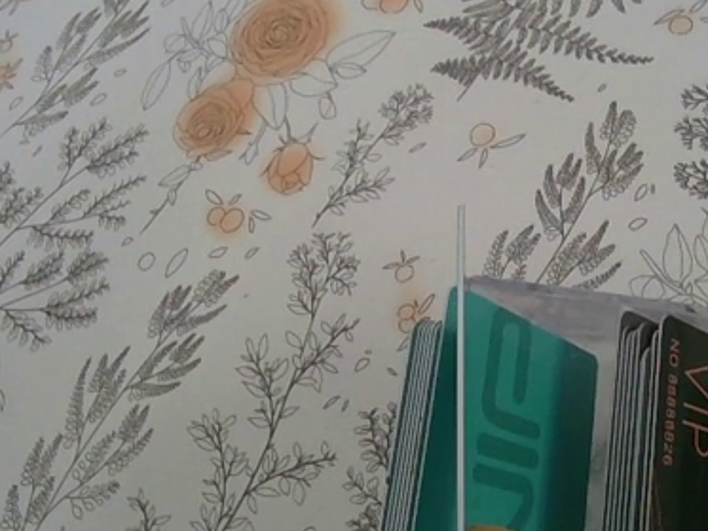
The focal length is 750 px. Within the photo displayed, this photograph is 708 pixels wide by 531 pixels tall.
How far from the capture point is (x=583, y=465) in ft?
0.49

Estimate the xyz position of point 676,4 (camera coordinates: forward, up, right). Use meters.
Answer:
(0.238, 0.086, 0.106)

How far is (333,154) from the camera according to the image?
0.838 ft

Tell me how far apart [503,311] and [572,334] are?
0.059 ft

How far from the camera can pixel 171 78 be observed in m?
0.29

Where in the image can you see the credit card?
(462, 391)

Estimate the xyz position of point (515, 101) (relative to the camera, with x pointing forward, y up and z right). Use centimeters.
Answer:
(24.2, 5.4, 5.3)

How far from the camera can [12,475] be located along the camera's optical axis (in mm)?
247

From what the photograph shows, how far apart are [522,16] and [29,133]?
0.623 ft

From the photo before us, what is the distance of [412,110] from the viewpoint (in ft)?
0.83

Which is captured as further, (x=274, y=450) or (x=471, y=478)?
(x=274, y=450)

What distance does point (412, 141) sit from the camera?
24.8 cm

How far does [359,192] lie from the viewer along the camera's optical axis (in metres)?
0.25

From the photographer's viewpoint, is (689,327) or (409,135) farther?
(409,135)

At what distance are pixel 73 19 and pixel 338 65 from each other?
12.1 cm

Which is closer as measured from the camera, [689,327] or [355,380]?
[689,327]

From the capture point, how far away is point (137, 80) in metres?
0.29

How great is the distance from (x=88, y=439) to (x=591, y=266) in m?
0.17
